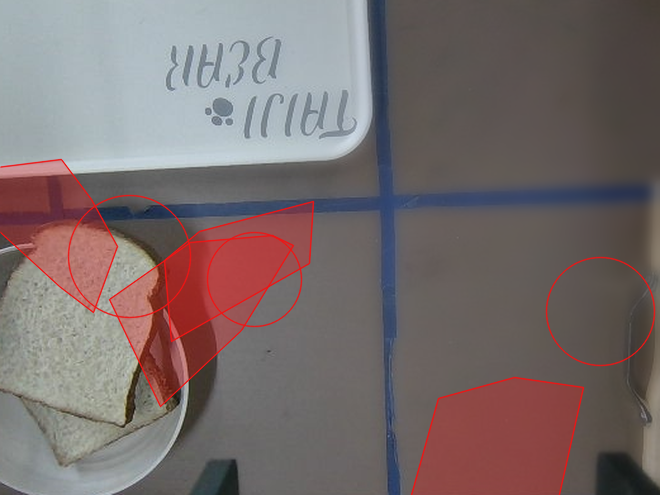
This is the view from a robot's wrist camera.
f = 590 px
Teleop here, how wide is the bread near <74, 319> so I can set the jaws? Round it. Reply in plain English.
The width across the bread near <74, 319> works out to 10 cm.
